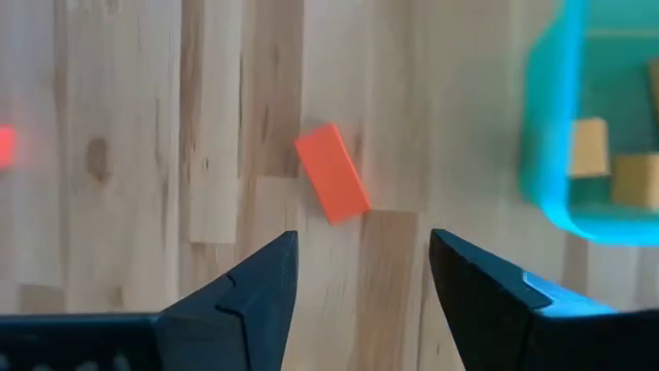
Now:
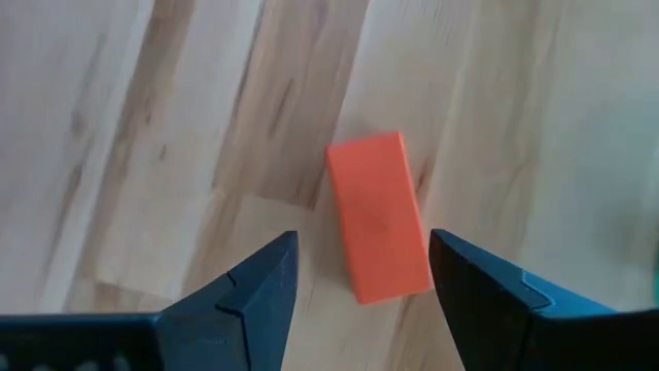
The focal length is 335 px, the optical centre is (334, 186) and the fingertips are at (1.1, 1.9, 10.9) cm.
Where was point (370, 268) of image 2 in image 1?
[331, 204]
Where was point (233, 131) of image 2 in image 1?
[241, 143]
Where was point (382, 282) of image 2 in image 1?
[340, 210]
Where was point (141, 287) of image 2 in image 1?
[214, 240]
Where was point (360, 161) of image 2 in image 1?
[313, 146]
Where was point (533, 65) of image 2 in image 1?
[414, 57]
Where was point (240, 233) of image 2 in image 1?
[259, 200]
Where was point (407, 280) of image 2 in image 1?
[354, 206]
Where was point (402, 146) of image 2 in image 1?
[337, 134]
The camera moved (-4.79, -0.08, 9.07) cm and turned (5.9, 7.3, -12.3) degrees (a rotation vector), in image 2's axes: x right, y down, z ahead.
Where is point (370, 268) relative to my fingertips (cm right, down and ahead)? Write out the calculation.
In image 1: (331, 204)
Lens distortion: small
Without the rotation = (331, 204) rotated by (-5.9, -7.3, 12.3) degrees = (280, 233)
Disparity in x = 280 - 370 = -90 px
Pixels from centre = 280 - 334 = -54 px
Depth = (focal length * move right - pixels from centre * move ahead) / disparity = (335 * (-4.79) - (-54) * 9.07) / (-90) = (-1604.65 - (-489.78)) / (-90) = -1114.87 / (-90) = 12.4 cm
Right of the camera = (x - centre x) * depth / focal length = (370 - 334) * 12.4 / 335 = 1.3 cm
Down from the camera = (y - centre y) * depth / focal length = (268 - 186) * 12.4 / 335 = 3.0 cm
Offset = (right, down, depth) - fingertips = (1.3, 3.0, 12.4) - (1.1, 1.9, 10.9) = (0.2, 1.1, 1.5) cm
Between the fingers? maybe
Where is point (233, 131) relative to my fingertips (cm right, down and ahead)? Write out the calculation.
In image 1: (241, 143)
Lens distortion: small
Without the rotation = (241, 143) rotated by (-5.9, -7.3, 12.3) degrees = (203, 152)
Disparity in x = 203 - 233 = -30 px
Pixels from centre = 203 - 334 = -131 px
Depth = (focal length * move right - pixels from centre * move ahead) / disparity = (335 * (-4.79) - (-131) * 9.07) / (-30) = (-1604.65 - (-1188.17)) / (-30) = -416.48 / (-30) = 13.9 cm
Right of the camera = (x - centre x) * depth / focal length = (233 - 334) * 13.9 / 335 = -4.2 cm
Down from the camera = (y - centre y) * depth / focal length = (131 - 186) * 13.9 / 335 = -2.3 cm
Offset = (right, down, depth) - fingertips = (-4.2, -2.3, 13.9) - (1.1, 1.9, 10.9) = (-5.3, -4.2, 3.0) cm
Between the fingers? no
